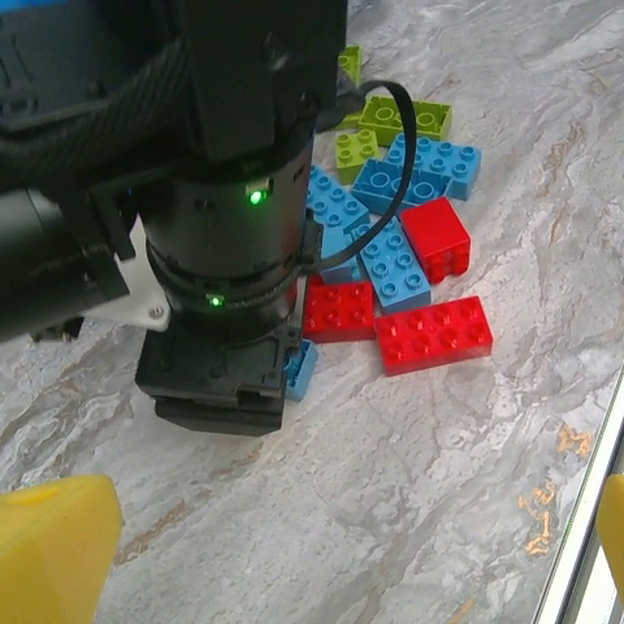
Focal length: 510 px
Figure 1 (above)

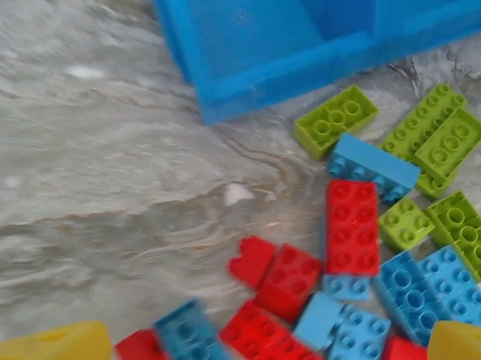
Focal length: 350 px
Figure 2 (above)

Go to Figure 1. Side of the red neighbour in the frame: right.
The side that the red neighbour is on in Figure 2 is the right.
